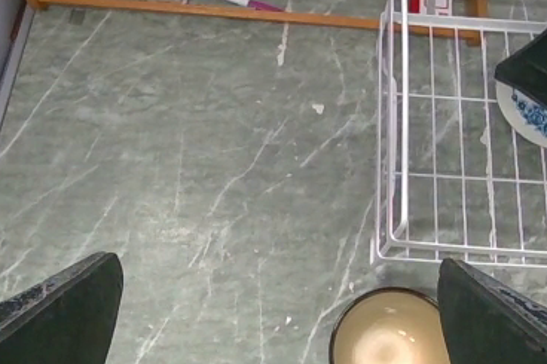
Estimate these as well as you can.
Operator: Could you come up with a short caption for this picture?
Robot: Gripper above a marbled grey surface
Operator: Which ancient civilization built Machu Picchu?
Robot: The Inca
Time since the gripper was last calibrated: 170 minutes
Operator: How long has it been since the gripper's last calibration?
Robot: 170 minutes
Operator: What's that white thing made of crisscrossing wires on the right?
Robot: It's a white wire rack.
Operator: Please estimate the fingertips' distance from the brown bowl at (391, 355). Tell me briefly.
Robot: Distance from the claw tips to the brown bowl at (391, 355) is estimated at 405 mm.
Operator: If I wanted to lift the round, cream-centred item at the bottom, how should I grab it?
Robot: Gently, by its rim
